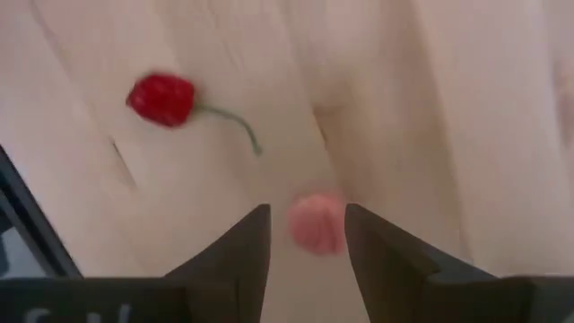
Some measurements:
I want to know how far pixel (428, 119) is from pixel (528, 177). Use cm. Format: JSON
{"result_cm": 5.1}
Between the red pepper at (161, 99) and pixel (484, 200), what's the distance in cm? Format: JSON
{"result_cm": 14.8}
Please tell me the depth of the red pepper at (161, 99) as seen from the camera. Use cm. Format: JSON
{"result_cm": 12.0}
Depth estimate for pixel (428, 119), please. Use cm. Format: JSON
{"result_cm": 12.2}
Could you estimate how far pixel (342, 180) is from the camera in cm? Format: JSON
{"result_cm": 13.3}
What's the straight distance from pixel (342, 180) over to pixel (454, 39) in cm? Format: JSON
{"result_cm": 7.3}
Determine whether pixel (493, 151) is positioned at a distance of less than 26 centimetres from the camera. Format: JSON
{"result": true}
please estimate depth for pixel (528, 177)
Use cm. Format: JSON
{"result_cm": 12.5}
